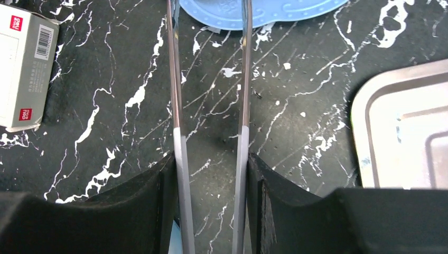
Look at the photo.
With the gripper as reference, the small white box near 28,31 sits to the left.
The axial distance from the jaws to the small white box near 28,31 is 0.12 metres.
